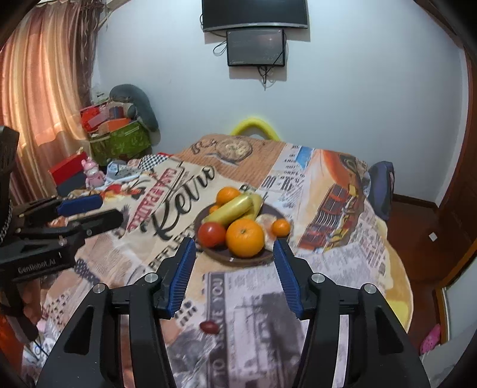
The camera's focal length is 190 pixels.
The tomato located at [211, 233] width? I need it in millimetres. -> 49 mm
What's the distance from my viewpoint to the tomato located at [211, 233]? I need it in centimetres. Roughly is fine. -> 31 cm
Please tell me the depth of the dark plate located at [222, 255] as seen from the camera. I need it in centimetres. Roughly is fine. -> 31 cm
